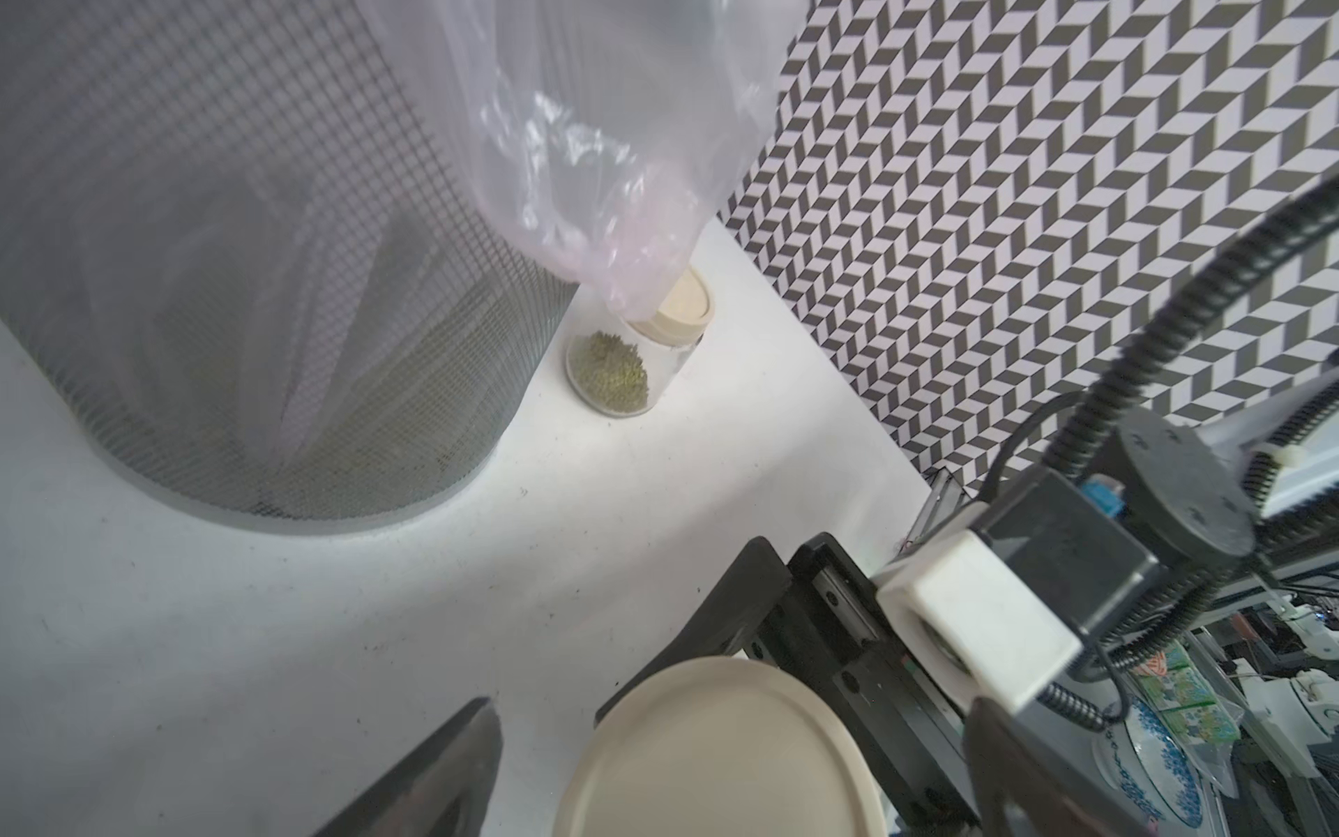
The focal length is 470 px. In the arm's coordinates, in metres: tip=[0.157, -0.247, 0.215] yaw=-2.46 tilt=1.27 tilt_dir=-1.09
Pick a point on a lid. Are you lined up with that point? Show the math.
Lid: pixel (722, 751)
Going straight down, the gripper lands at: (612, 748)
Gap right in the image ~ 0.028 m
Gap up in the image ~ 0.001 m
Image right, in the arm's axes = (cos(yaw), sin(yaw)) = (cos(-2.46), sin(-2.46)) = (-0.777, -0.630)
Image up, in the arm's axes = (-sin(yaw), cos(yaw)) = (0.630, -0.777)
Move = gap right * image right + gap up * image up = 0.028 * (-0.777, -0.630) + 0.001 * (0.630, -0.777) = (-0.021, -0.018) m
Target = tip + move = (0.157, -0.247) + (-0.021, -0.018) = (0.136, -0.265) m
Distance to move = sqrt((-0.021)**2 + (-0.018)**2) = 0.028 m
Lined up (within 0.02 m)? 0.028 >= 0.02, so no
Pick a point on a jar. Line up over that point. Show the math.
Jar: pixel (625, 358)
Going straight down, the gripper lands at: (612, 748)
Gap right in the image ~ 0.014 m
Gap up in the image ~ 0.245 m
Image right, in the arm's axes = (cos(yaw), sin(yaw)) = (cos(-2.46), sin(-2.46)) = (-0.777, -0.630)
Image up, in the arm's axes = (-sin(yaw), cos(yaw)) = (0.630, -0.777)
Move = gap right * image right + gap up * image up = 0.014 * (-0.777, -0.630) + 0.245 * (0.630, -0.777) = (0.143, -0.199) m
Target = tip + move = (0.157, -0.247) + (0.143, -0.199) = (0.300, -0.446) m
Distance to move = sqrt(0.143**2 + (-0.199)**2) = 0.245 m
Lined up before the move (within 0.02 m)? 0.245 >= 0.02, so no
